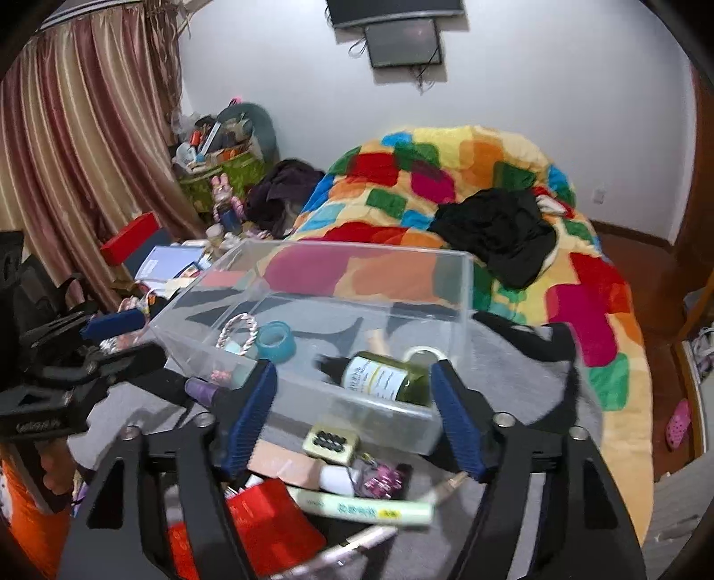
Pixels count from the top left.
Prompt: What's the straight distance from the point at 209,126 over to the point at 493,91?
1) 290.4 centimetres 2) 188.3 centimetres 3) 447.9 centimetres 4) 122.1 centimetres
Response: 2)

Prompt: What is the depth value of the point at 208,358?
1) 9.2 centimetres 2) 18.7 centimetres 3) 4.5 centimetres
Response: 2)

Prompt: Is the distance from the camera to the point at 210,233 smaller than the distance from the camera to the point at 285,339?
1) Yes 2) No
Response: 2)

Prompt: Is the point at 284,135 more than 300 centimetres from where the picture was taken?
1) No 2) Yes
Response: 1)

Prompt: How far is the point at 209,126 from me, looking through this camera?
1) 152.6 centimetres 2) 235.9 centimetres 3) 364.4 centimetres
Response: 1)

